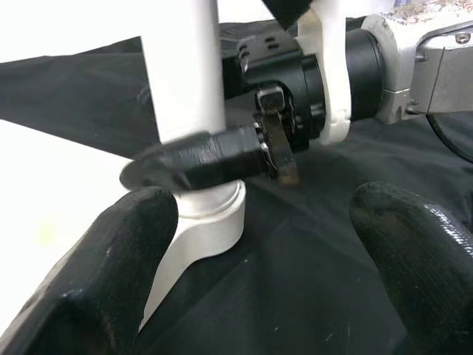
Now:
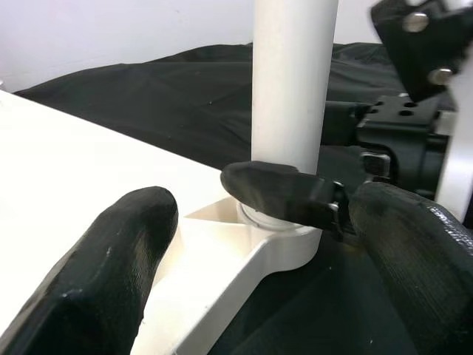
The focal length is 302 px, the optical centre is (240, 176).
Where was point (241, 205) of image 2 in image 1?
hidden
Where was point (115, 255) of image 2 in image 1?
on the gripper
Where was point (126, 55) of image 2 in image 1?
[51, 47]
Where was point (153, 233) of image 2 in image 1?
on the gripper
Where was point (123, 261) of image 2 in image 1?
on the gripper
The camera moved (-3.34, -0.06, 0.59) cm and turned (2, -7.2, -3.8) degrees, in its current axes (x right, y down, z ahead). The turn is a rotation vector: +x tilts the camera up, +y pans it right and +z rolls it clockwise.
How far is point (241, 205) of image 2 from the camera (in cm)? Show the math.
Match in image 1: hidden, so can't triangulate
Depth by eye ≈ 17.0 cm
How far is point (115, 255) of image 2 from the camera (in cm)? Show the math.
Match in image 1: it moves with the camera, so can't triangulate
Depth by eye ≈ 6.2 cm
